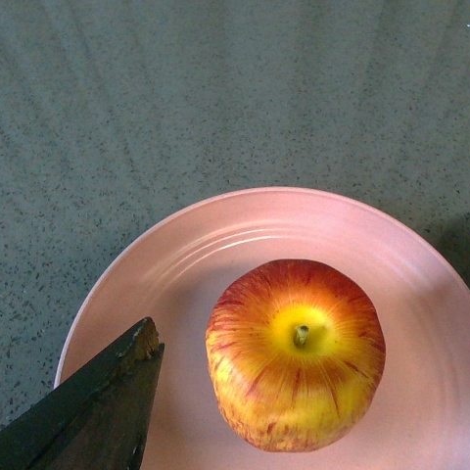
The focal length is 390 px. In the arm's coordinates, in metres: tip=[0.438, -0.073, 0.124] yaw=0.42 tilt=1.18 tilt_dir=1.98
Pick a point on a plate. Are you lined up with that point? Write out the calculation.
Plate: at (431, 418)
Going straight down, the gripper lands at: (301, 367)
Error right in the picture ≈ 0.067 m
Error up in the picture ≈ 0.000 m
Picture right, in the arm's axes = (cos(yaw), sin(yaw)) = (cos(0.42), sin(0.42)) = (0.913, 0.408)
Picture up, in the arm's axes = (-sin(yaw), cos(yaw)) = (-0.408, 0.913)
Move = error right × picture right + error up × picture up = 0.067 × (0.913, 0.408) + 0.000 × (-0.408, 0.913) = (0.061, 0.027) m
Target = tip + move = (0.438, -0.073) + (0.061, 0.027) = (0.499, -0.046) m
Distance to move = √(0.061² + 0.027²) = 0.067 m
Lined up (within 0.02 m)? 0.067 ≥ 0.02, so no
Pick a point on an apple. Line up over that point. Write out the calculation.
Apple: at (296, 340)
Going straight down, the gripper lands at: (301, 367)
Error right in the picture ≈ -0.001 m
Error up in the picture ≈ 0.010 m
Picture right, in the arm's axes = (cos(yaw), sin(yaw)) = (cos(0.42), sin(0.42)) = (0.913, 0.408)
Picture up, in the arm's axes = (-sin(yaw), cos(yaw)) = (-0.408, 0.913)
Move = error right × picture right + error up × picture up = -0.001 × (0.913, 0.408) + 0.010 × (-0.408, 0.913) = (-0.005, 0.009) m
Target = tip + move = (0.438, -0.073) + (-0.005, 0.009) = (0.433, -0.064) m
Distance to move = √((-0.005)² + 0.009²) = 0.010 m
Already lined up (within 0.02 m)? 0.010 < 0.02, so yes
